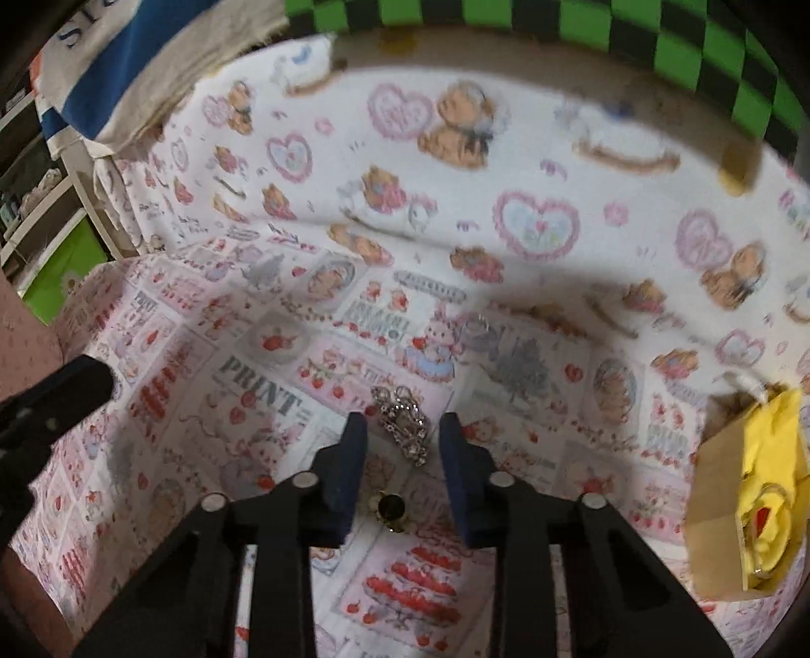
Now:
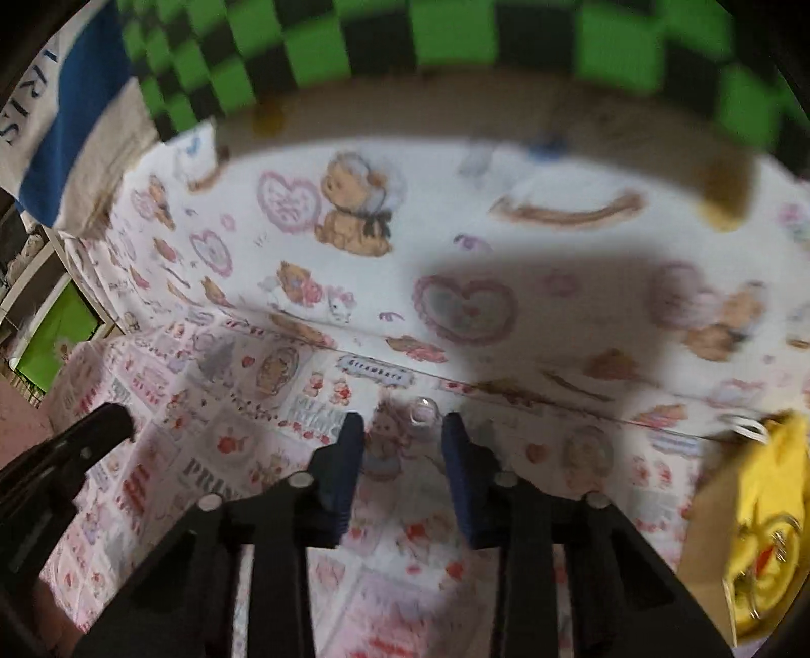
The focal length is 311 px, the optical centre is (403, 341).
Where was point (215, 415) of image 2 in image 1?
[261, 317]
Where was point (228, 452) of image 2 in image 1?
[274, 349]
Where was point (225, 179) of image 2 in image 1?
[334, 86]
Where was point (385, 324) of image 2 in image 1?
[459, 233]
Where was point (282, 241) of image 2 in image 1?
[379, 147]
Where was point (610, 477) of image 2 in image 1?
[634, 408]
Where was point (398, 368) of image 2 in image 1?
[452, 287]
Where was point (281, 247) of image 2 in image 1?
[376, 153]
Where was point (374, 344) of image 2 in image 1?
[435, 260]
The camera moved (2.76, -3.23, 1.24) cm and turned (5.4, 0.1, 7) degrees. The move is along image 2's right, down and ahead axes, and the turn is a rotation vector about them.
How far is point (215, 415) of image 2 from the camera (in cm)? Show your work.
Match in image 1: (261, 317)
Lens distortion: too large to triangulate
Depth by eye ≈ 15.7 cm
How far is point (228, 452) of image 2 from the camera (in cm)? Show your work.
Match in image 1: (274, 349)
Lens distortion: too large to triangulate
Depth by eye ≈ 14.0 cm
